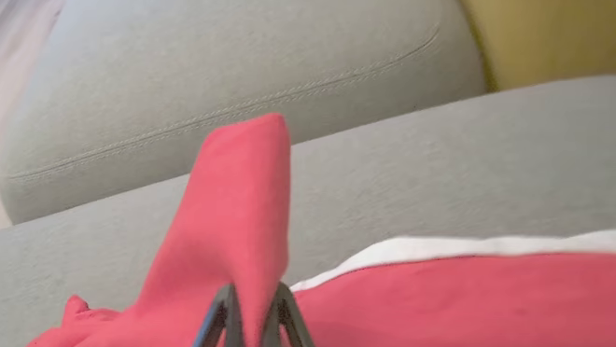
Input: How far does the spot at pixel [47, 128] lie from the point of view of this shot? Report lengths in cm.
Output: 50.0
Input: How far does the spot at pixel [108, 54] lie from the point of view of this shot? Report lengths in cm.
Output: 54.8
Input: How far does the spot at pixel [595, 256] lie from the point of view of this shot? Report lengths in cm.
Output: 18.8
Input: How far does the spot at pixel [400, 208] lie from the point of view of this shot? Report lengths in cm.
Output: 27.3
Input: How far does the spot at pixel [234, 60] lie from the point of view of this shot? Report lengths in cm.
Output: 47.5
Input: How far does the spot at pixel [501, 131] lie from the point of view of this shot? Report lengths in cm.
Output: 31.1
